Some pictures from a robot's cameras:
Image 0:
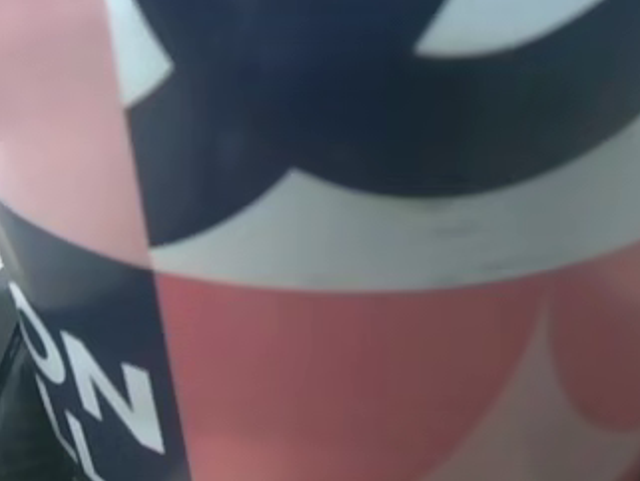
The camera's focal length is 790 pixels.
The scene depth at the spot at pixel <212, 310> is 54 millimeters.
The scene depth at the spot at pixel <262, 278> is 52 millimeters.
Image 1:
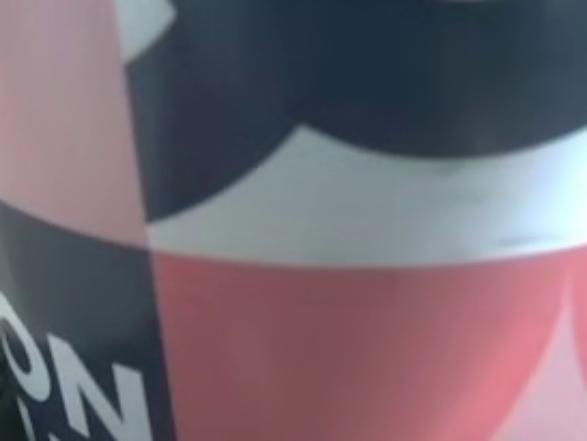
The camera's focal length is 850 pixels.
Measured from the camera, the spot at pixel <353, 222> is 48 millimeters away.
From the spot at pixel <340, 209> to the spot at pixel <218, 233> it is 8 millimeters.
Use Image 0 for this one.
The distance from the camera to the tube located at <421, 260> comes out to 50 millimeters.
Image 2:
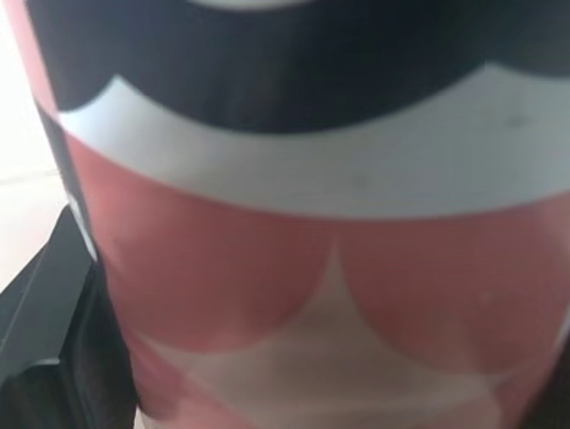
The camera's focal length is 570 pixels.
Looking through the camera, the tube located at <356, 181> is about 47 millimeters away.
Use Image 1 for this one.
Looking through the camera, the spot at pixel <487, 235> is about 49 millimeters away.
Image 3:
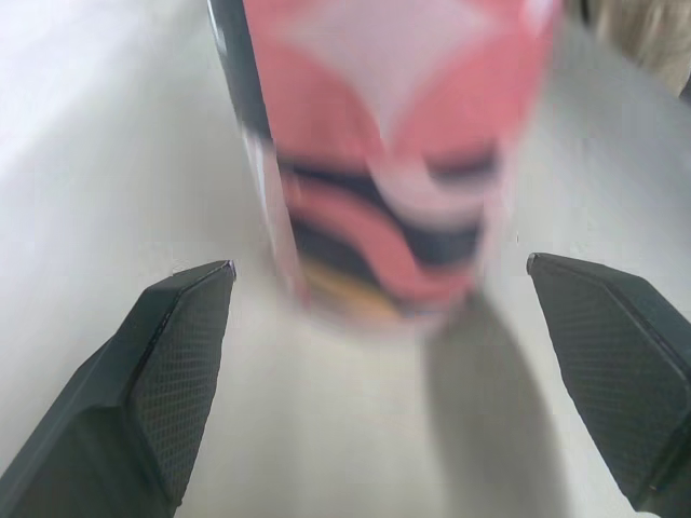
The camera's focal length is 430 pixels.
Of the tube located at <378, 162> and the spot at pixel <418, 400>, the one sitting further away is the spot at pixel <418, 400>.
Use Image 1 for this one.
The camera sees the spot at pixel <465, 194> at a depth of 47 millimeters.
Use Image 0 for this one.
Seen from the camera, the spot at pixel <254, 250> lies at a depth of 50 millimeters.
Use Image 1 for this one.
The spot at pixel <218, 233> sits 50 millimeters from the camera.
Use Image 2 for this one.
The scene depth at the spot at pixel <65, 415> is 60 millimeters.
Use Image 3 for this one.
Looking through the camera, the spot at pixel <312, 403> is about 112 millimeters away.
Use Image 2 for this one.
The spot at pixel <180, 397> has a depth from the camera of 62 millimeters.
